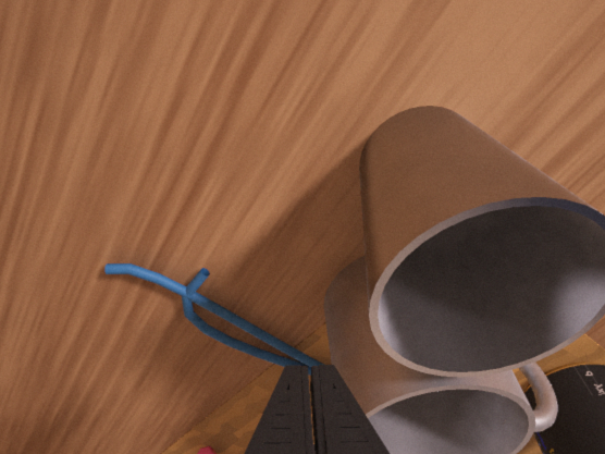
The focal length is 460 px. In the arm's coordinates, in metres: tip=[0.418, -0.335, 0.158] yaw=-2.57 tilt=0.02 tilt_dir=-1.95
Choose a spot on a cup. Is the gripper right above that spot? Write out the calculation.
Cup: at (480, 264)
Going straight down, the gripper lands at: (290, 172)
Error right in the image ~ 0.083 m
Error up in the image ~ -0.019 m
Image right, in the arm's axes = (cos(yaw), sin(yaw)) = (cos(-2.57), sin(-2.57)) = (-0.841, -0.541)
Image up, in the arm's axes = (-sin(yaw), cos(yaw)) = (0.541, -0.841)
Move = error right * image right + error up * image up = 0.083 * (-0.841, -0.541) + (-0.019) * (0.541, -0.841) = (-0.080, -0.029) m
New position = tip + move = (0.418, -0.335) + (-0.080, -0.029) = (0.338, -0.364) m
Distance to move = sqrt((-0.080)**2 + (-0.029)**2) = 0.085 m
Lined up (within 0.02 m)? 0.085 >= 0.02, so no
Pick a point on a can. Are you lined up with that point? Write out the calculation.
Can: at (588, 421)
Going straight down, the gripper lands at: (290, 172)
Error right in the image ~ 0.193 m
Error up in the image ~ -0.160 m
Image right, in the arm's axes = (cos(yaw), sin(yaw)) = (cos(-2.57), sin(-2.57)) = (-0.841, -0.541)
Image up, in the arm's axes = (-sin(yaw), cos(yaw)) = (0.541, -0.841)
Move = error right * image right + error up * image up = 0.193 * (-0.841, -0.541) + (-0.160) * (0.541, -0.841) = (-0.249, 0.030) m
New position = tip + move = (0.418, -0.335) + (-0.249, 0.030) = (0.169, -0.305) m
Distance to move = sqrt((-0.249)**2 + 0.030**2) = 0.251 m
Lined up (within 0.02 m)? 0.251 >= 0.02, so no
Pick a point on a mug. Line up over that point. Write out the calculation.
Mug: at (431, 418)
Going straight down, the gripper lands at: (290, 172)
Error right in the image ~ 0.081 m
Error up in the image ~ -0.129 m
Image right, in the arm's axes = (cos(yaw), sin(yaw)) = (cos(-2.57), sin(-2.57)) = (-0.841, -0.541)
Image up, in the arm's axes = (-sin(yaw), cos(yaw)) = (0.541, -0.841)
Move = error right * image right + error up * image up = 0.081 * (-0.841, -0.541) + (-0.129) * (0.541, -0.841) = (-0.138, 0.065) m
New position = tip + move = (0.418, -0.335) + (-0.138, 0.065) = (0.280, -0.270) m
Distance to move = sqrt((-0.138)**2 + 0.065**2) = 0.153 m
Lined up already (within 0.02 m)? 0.153 >= 0.02, so no
